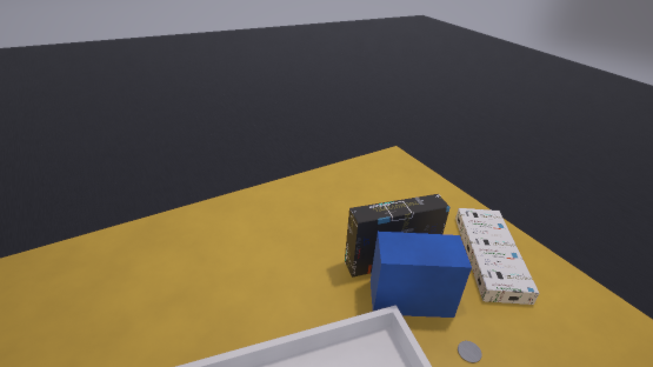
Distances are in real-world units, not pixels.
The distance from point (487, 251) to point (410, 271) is 14.9 centimetres.
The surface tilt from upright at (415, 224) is 0°.
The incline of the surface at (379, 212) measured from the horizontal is 1°.
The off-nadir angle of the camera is 56°.
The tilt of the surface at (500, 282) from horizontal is 0°.
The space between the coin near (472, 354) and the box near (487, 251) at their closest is 5.9 centimetres.
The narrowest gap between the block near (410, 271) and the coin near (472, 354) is 2.9 centimetres.
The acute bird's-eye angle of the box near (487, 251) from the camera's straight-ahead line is 2°.
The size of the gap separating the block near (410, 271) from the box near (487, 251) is 3.7 centimetres.
